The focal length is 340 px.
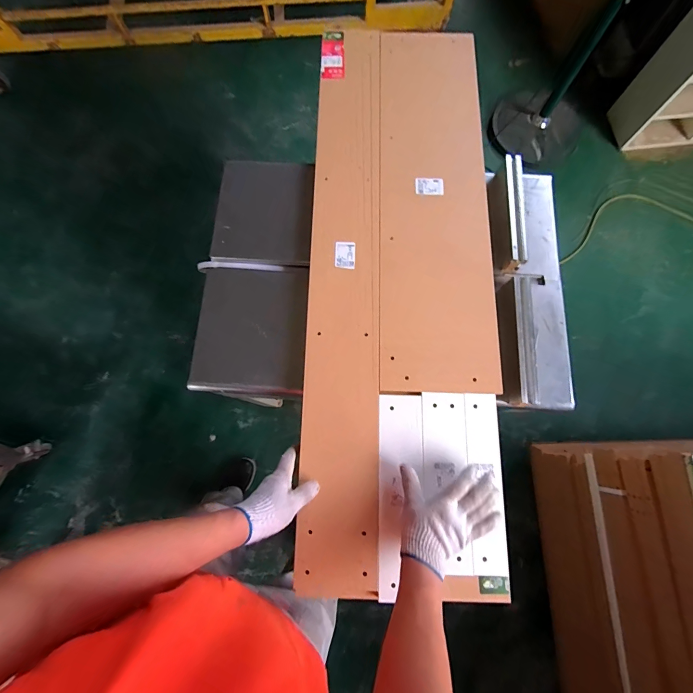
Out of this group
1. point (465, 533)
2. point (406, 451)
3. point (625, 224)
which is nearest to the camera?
point (465, 533)

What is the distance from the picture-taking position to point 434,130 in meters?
0.767

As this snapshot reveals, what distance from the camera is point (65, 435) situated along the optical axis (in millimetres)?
1371

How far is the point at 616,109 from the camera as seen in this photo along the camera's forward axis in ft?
5.209

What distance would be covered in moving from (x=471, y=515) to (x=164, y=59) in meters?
2.039

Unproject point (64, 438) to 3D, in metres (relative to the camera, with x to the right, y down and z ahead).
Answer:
(-1.136, 0.371, 1.368)

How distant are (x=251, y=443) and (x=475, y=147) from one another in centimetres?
123.1

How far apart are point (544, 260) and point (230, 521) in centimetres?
76.3

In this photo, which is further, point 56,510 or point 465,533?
point 56,510

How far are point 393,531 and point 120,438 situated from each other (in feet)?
4.181

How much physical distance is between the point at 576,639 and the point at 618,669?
16.5 centimetres

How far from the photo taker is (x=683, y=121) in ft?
5.058

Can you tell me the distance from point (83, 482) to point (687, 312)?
8.406 feet

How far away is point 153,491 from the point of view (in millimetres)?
1262

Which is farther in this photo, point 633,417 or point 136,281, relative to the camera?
point 136,281

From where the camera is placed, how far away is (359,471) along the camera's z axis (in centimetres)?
60.1

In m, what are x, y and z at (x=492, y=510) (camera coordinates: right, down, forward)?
(0.234, 0.264, 0.545)

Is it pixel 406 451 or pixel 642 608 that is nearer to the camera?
pixel 406 451

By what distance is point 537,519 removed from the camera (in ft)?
3.930

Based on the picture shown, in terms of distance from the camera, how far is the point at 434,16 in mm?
1416

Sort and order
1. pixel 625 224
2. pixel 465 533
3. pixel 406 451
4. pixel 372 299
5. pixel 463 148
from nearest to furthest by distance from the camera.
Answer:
pixel 465 533 < pixel 406 451 < pixel 372 299 < pixel 463 148 < pixel 625 224

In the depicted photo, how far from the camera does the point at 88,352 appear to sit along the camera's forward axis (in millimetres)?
1346

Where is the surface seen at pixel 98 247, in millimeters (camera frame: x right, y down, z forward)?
(-1148, -461, 1574)
